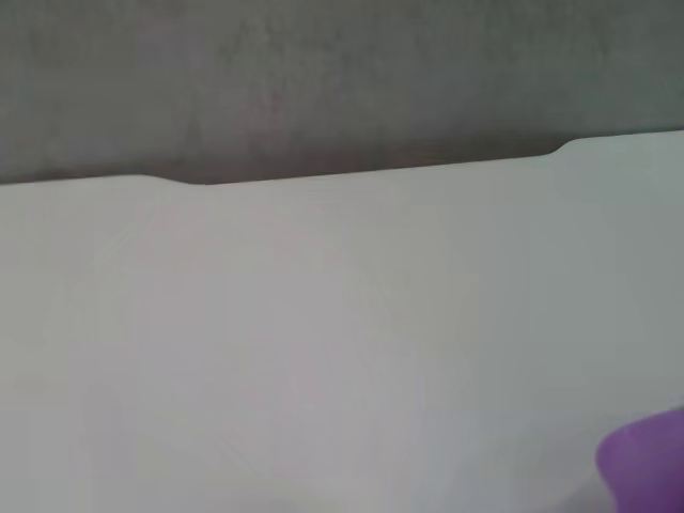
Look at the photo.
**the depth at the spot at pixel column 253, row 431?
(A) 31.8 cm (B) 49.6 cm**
A

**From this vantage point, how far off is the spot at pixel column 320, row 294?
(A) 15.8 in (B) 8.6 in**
A

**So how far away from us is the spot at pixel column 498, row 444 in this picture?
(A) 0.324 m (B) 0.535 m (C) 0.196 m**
A

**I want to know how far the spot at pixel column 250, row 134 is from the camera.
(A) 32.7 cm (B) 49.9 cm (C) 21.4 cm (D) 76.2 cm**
B

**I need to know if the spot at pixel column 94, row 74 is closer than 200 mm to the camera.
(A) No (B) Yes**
A

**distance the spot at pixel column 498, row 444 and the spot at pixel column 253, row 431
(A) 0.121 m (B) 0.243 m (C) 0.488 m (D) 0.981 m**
A

